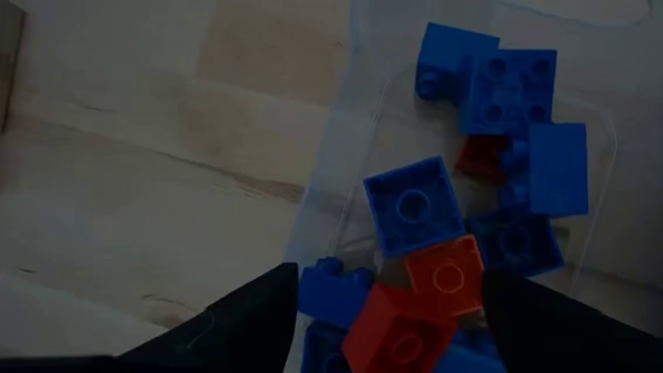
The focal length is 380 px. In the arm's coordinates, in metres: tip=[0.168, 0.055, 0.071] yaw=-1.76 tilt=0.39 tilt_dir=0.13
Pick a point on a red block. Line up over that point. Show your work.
Red block: at (398, 339)
Going straight down, the gripper lands at: (398, 262)
Error right in the picture ≈ 0.000 m
Error up in the picture ≈ -0.026 m
Picture right, in the arm's axes = (cos(yaw), sin(yaw)) = (cos(-1.76), sin(-1.76)) = (-0.188, -0.982)
Picture up, in the arm's axes = (-sin(yaw), cos(yaw)) = (0.982, -0.188)
Move = error right · picture right + error up · picture up = 0.000 · (-0.188, -0.982) + (-0.026) · (0.982, -0.188) = (-0.026, 0.005) m
Goal = tip + move = (0.168, 0.055) + (-0.026, 0.005) = (0.142, 0.060) m
Distance to move = √((-0.026)² + 0.005²) = 0.026 m
Lined up before the move (within 0.02 m)? 0.026 ≥ 0.02, so no
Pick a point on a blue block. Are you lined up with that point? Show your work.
Blue block: at (411, 193)
Going straight down, the gripper lands at: (398, 262)
Error right in the picture ≈ 0.004 m
Error up in the picture ≈ 0.026 m
Picture right, in the arm's axes = (cos(yaw), sin(yaw)) = (cos(-1.76), sin(-1.76)) = (-0.188, -0.982)
Picture up, in the arm's axes = (-sin(yaw), cos(yaw)) = (0.982, -0.188)
Move = error right · picture right + error up · picture up = 0.004 · (-0.188, -0.982) + 0.026 · (0.982, -0.188) = (0.025, -0.009) m
Goal = tip + move = (0.168, 0.055) + (0.025, -0.009) = (0.193, 0.046) m
Distance to move = √(0.025² + (-0.009)²) = 0.027 m
Lined up (within 0.02 m)? 0.027 ≥ 0.02, so no
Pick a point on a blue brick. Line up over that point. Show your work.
Blue brick: at (333, 291)
Going straight down, the gripper lands at: (398, 262)
Error right in the picture ≈ -0.028 m
Error up in the picture ≈ -0.014 m
Picture right, in the arm's axes = (cos(yaw), sin(yaw)) = (cos(-1.76), sin(-1.76)) = (-0.188, -0.982)
Picture up, in the arm's axes = (-sin(yaw), cos(yaw)) = (0.982, -0.188)
Move = error right · picture right + error up · picture up = -0.028 · (-0.188, -0.982) + (-0.014) · (0.982, -0.188) = (-0.008, 0.030) m
Goal = tip + move = (0.168, 0.055) + (-0.008, 0.030) = (0.160, 0.085) m
Distance to move = √((-0.008)² + 0.030²) = 0.031 m
Lined up before the move (within 0.02 m)? 0.031 ≥ 0.02, so no
